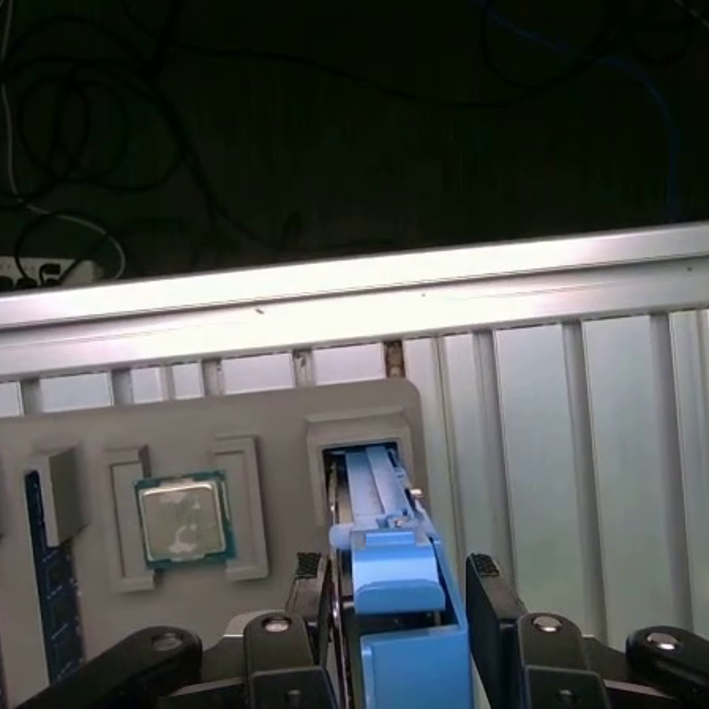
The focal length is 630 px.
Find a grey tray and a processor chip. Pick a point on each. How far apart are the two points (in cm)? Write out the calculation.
Grey tray: at (98, 425), depth ≈ 26.3 cm
Processor chip: at (185, 518), depth ≈ 25.3 cm
Gap across the image ≈ 5.4 cm
Depth gap = 26.3 - 25.3 = 1.0 cm
Total distance = sqrt(gap across the image^2 + depth gap^2) = sqrt(5.4^2 + 1.0^2) = 5.5 cm
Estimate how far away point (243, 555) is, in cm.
25.7
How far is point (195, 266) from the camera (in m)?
1.094
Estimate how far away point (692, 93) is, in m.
1.106
